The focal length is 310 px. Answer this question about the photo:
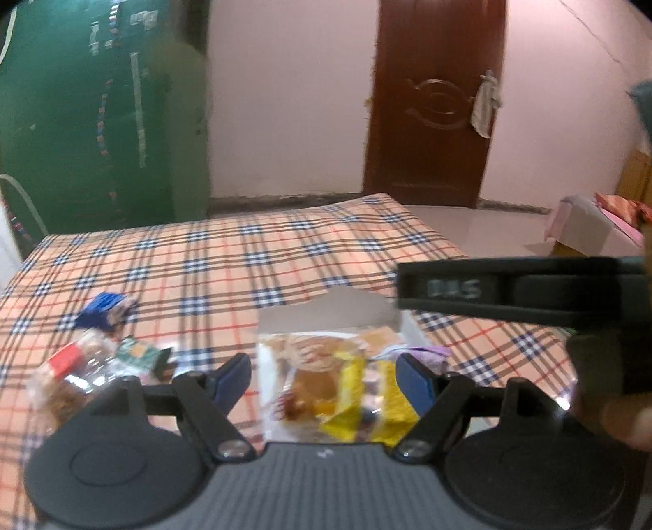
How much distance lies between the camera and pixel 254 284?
16.45 inches

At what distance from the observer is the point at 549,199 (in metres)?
2.199

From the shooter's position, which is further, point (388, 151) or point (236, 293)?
point (388, 151)

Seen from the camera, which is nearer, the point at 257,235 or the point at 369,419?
the point at 369,419

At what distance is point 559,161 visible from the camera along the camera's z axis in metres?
1.998

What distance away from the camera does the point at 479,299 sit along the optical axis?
0.309 feet

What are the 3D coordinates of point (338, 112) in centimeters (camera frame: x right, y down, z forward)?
(6.8, -80.4, 147.4)

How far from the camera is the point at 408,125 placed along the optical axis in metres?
1.604

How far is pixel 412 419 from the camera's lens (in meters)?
0.166

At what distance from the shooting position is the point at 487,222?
73.30 inches

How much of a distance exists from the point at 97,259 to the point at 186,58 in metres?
0.679

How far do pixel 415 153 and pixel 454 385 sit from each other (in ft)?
6.016

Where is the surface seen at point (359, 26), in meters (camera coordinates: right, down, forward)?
(0.170, -1.244, 1.227)

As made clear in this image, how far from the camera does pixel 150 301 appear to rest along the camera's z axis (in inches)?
14.27

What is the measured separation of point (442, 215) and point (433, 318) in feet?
5.398

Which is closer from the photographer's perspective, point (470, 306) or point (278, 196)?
point (470, 306)

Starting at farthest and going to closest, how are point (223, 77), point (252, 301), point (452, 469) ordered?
1. point (223, 77)
2. point (252, 301)
3. point (452, 469)

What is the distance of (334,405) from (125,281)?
381 millimetres

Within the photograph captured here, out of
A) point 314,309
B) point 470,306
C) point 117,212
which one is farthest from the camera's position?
point 117,212

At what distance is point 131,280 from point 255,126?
122.7 centimetres

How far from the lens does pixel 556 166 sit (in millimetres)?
2016

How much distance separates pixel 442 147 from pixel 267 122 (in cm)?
106.8

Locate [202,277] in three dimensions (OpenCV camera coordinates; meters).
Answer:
(-0.178, 0.016, 0.419)
